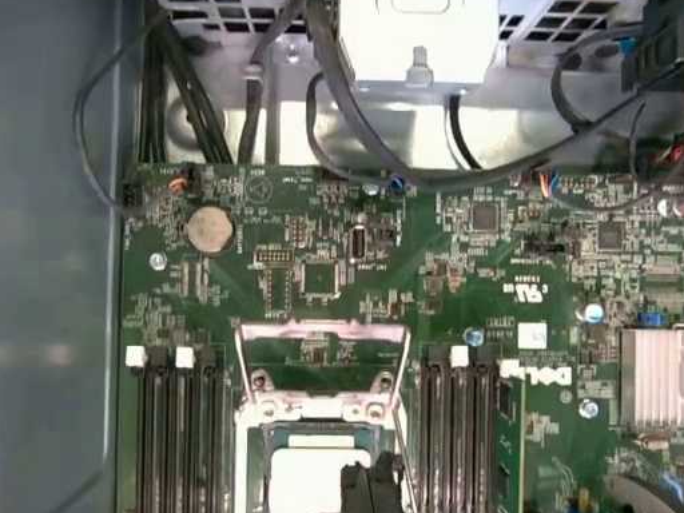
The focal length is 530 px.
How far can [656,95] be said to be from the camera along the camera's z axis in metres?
0.237

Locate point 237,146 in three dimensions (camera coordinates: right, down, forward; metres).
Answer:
(-0.050, -0.053, 0.256)

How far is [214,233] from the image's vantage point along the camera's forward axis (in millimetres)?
231

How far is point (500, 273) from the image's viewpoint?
9.47 inches

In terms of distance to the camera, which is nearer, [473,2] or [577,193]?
[473,2]

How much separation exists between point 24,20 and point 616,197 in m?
0.241

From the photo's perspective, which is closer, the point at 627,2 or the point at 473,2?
the point at 473,2

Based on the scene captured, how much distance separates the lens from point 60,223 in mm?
184

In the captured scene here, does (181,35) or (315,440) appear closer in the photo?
(315,440)

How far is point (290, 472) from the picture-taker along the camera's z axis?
225mm

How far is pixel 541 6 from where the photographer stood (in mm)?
219

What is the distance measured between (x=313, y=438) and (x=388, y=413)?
34 mm

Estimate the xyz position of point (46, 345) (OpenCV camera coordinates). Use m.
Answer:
(-0.099, 0.030, 0.175)

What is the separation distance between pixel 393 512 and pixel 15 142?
145mm

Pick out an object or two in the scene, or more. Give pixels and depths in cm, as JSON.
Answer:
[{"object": "motherboard", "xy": [350, 249], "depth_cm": 23.8}]

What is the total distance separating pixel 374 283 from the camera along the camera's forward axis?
9.40 inches

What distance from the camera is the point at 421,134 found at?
25.6 centimetres

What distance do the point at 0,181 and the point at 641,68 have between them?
21.2 cm
